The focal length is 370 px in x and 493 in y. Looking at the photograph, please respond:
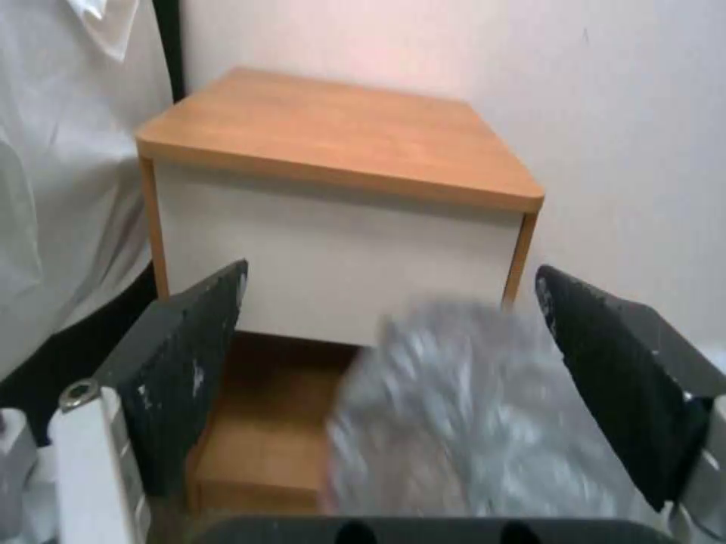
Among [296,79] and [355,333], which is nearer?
[355,333]

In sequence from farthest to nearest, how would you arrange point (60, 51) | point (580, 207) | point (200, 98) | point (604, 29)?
point (580, 207)
point (604, 29)
point (200, 98)
point (60, 51)

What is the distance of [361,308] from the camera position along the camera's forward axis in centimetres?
40.3

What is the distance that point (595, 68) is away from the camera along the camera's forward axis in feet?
1.990

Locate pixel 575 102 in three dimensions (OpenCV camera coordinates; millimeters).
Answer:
(361, -219, 627)

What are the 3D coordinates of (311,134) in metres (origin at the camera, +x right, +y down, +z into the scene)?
(-0.056, -0.109, 0.387)

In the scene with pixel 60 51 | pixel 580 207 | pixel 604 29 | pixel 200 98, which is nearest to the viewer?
pixel 60 51

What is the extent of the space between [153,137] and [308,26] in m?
0.345

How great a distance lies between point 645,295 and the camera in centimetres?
76.7

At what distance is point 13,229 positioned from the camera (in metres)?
0.211

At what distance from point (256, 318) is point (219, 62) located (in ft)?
1.244

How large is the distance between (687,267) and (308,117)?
0.787 m

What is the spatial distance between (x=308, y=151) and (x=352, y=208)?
0.058 m

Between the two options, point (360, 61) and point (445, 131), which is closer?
point (445, 131)

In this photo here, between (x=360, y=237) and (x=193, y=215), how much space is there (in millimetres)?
164

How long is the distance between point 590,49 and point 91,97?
2.283ft

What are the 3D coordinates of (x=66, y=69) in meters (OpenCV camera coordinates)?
(-0.279, -0.143, 0.341)

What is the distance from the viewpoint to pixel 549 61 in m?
0.605

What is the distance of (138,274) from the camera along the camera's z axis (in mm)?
432

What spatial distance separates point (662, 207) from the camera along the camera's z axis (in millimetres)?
691

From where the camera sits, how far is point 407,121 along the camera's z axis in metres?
0.472

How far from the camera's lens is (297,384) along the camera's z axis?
66.4 centimetres

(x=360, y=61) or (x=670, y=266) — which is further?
(x=670, y=266)
